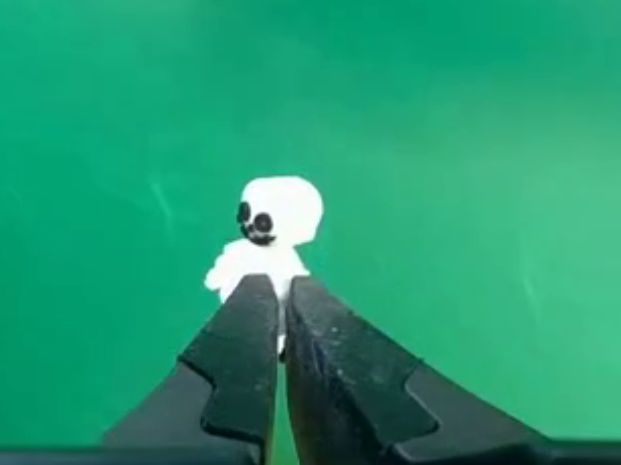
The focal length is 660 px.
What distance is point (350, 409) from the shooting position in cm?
7.0

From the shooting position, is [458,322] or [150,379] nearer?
[458,322]

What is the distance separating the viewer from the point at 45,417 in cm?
27.3

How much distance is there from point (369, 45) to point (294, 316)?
12.9 cm

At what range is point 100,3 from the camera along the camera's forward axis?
0.201 meters

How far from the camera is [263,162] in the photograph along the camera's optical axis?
8.58 inches

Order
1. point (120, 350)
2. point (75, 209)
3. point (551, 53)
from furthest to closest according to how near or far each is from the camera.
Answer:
point (120, 350)
point (75, 209)
point (551, 53)

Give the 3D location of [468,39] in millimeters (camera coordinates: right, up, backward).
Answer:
(45, 57, -197)

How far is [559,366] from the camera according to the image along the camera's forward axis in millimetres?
238

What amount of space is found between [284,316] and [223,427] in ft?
0.114

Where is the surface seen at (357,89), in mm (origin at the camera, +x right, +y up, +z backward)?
(14, 44, -205)

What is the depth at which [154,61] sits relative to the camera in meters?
0.207

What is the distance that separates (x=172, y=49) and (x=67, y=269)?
0.311 ft

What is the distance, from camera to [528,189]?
0.214 meters

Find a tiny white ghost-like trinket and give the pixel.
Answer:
[272,233]

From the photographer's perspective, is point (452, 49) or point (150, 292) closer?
point (452, 49)

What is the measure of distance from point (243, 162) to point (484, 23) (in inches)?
3.33

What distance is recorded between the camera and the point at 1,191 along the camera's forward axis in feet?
0.759
